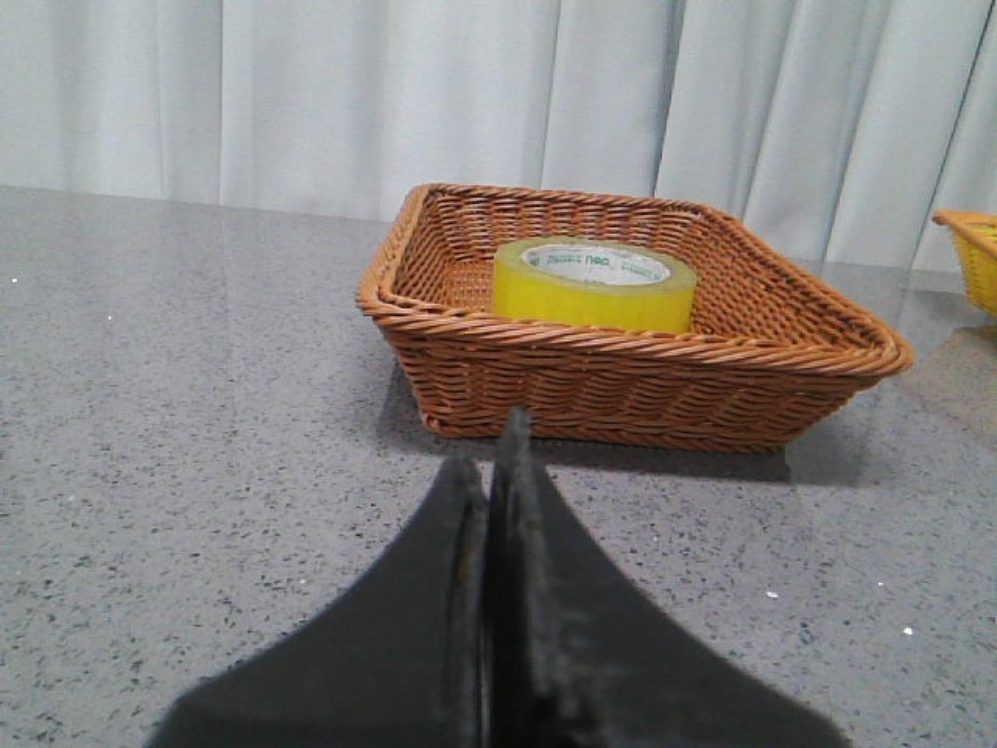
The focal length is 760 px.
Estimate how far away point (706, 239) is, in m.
0.577
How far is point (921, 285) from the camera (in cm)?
73.9
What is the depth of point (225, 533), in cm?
27.2
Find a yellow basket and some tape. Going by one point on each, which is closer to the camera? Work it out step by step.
Yellow basket: pixel (974, 229), depth ~ 60.4 cm
Tape: pixel (563, 279), depth ~ 38.3 cm
Depths: 38.3 < 60.4
Closer to the camera: tape
